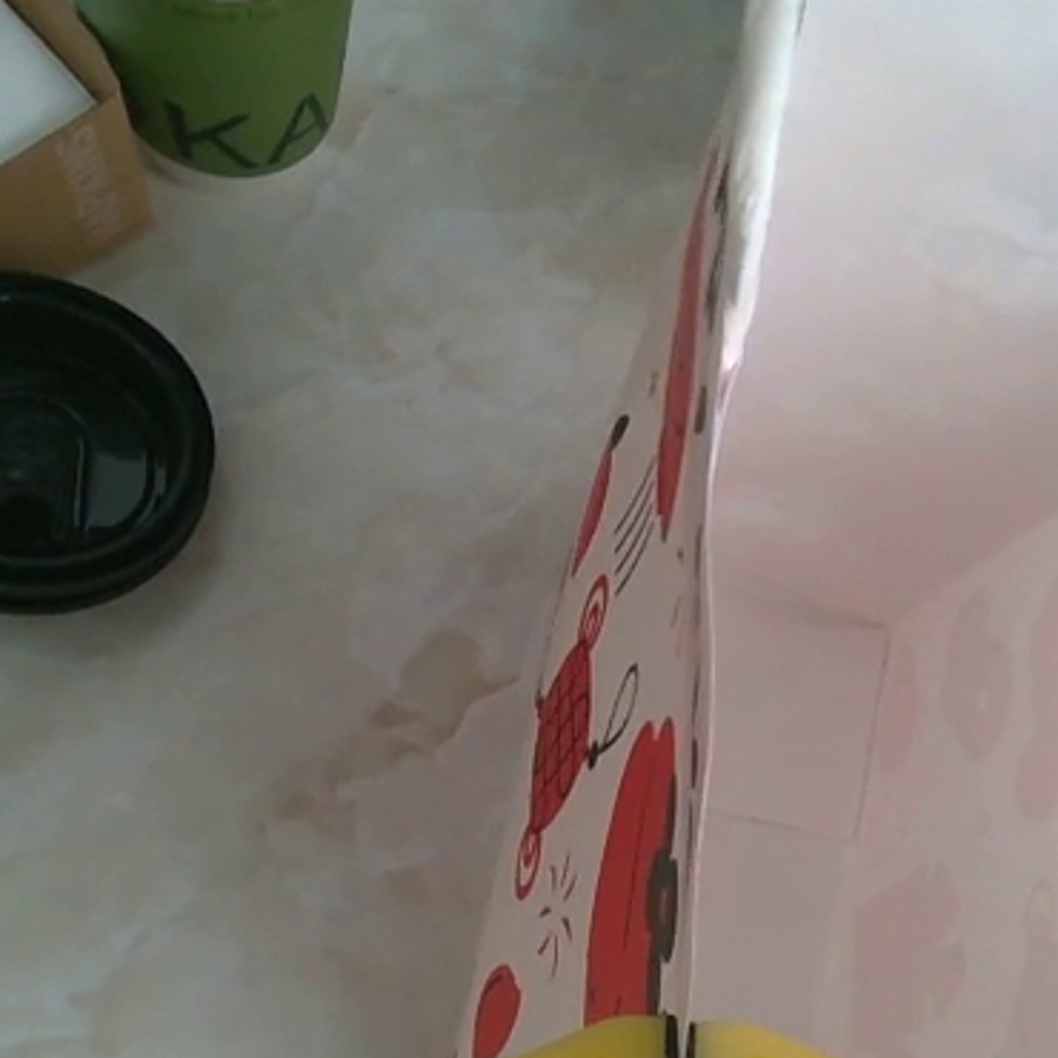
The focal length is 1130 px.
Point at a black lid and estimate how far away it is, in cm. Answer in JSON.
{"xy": [15, 438], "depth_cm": 29.9}
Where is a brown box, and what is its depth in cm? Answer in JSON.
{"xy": [67, 201], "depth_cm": 30.5}
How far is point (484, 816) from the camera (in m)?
0.33
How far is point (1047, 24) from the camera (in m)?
0.17
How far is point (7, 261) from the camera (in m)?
0.30
